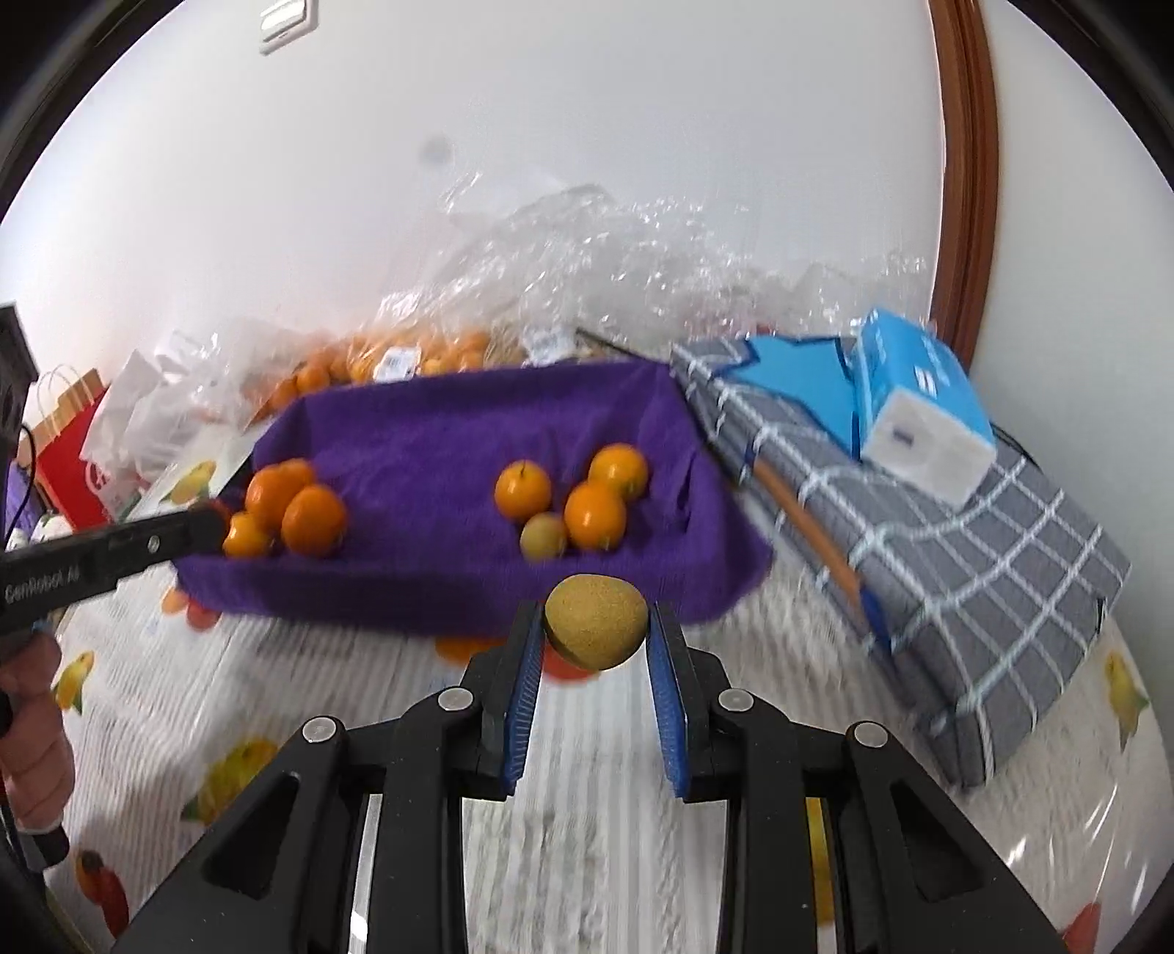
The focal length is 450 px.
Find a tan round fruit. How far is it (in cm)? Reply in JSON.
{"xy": [544, 534], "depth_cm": 22.1}
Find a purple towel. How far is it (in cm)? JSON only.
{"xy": [413, 455], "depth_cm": 31.5}
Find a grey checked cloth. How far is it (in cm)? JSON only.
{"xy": [963, 664], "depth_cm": 12.5}
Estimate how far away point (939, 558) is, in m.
0.18
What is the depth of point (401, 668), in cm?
19.0
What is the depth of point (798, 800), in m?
0.05
